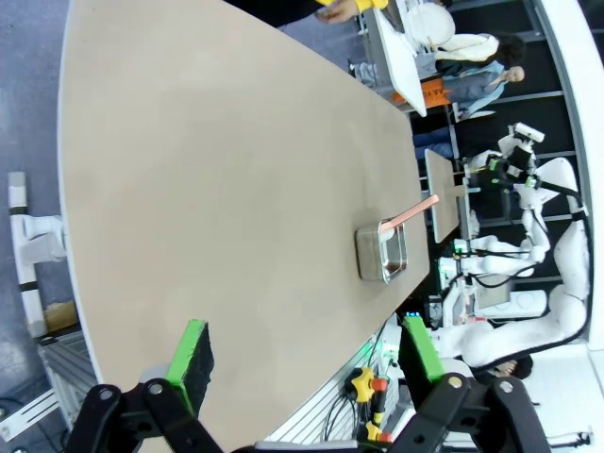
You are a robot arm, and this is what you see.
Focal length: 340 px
Compute the depth of pixel x=359, y=228 in camera coordinates. approximately 68.9 centimeters
Tell me the distance from the viewpoint to pixel x=48, y=250. approximately 77.3 centimeters
How far off is pixel x=128, y=16 from whoever took this picture? approximately 27.4 centimeters
How much distance separates the camera from pixel x=411, y=275? approximately 100.2 centimeters
